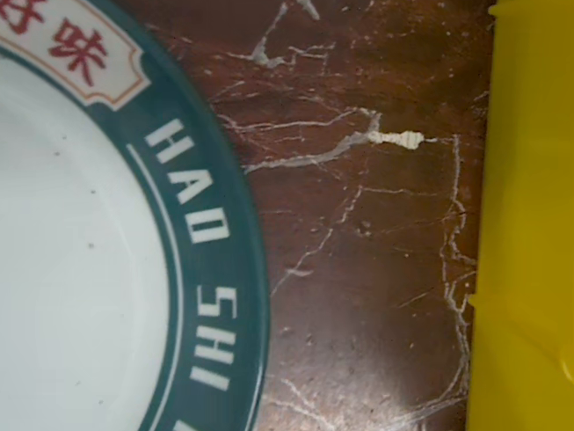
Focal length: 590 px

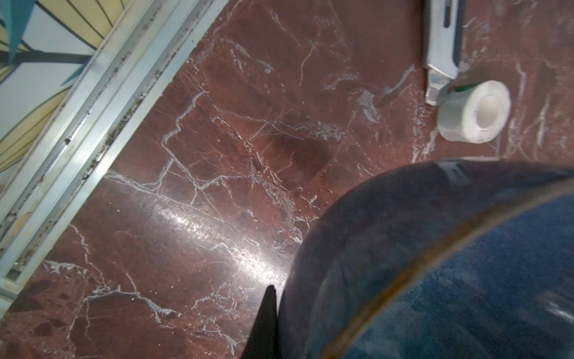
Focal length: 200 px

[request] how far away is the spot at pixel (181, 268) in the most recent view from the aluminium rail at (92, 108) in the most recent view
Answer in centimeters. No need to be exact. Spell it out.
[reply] Sixteen centimetres
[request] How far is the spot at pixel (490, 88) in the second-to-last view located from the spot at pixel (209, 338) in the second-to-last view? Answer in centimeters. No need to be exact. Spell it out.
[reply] Twelve centimetres
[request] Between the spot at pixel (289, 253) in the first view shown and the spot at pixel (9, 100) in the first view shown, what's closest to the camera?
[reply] The spot at pixel (9, 100) in the first view shown
